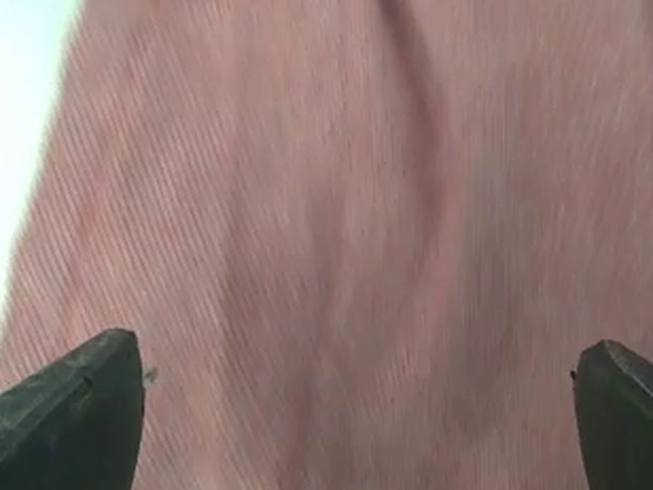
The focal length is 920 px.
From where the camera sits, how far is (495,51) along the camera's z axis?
0.18m

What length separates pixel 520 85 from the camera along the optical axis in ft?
0.59

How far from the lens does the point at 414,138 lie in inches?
7.33

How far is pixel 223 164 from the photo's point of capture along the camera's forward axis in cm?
19.5

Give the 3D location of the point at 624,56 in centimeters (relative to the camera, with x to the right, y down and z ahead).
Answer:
(5.9, -3.7, 17.8)

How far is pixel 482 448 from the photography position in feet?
0.61

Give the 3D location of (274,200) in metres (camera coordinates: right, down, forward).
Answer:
(-0.010, -0.009, 0.192)

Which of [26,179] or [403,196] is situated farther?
[26,179]

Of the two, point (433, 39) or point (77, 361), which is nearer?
point (77, 361)

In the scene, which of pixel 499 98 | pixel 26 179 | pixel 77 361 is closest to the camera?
pixel 77 361

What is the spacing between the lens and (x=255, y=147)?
0.635 ft

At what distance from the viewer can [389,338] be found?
0.616ft

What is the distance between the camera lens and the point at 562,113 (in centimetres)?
17.9

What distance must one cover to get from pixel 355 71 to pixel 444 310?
0.171 feet

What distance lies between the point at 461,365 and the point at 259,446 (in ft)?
0.15

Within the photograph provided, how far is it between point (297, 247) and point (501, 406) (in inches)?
2.08

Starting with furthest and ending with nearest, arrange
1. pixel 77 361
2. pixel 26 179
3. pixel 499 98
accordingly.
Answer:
pixel 26 179
pixel 499 98
pixel 77 361

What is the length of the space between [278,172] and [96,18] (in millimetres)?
56

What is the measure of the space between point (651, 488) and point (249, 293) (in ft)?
0.34

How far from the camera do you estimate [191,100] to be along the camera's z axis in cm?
19.8

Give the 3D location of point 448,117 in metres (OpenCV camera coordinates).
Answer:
(0.025, -0.026, 0.184)

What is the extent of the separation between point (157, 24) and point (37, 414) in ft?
0.38
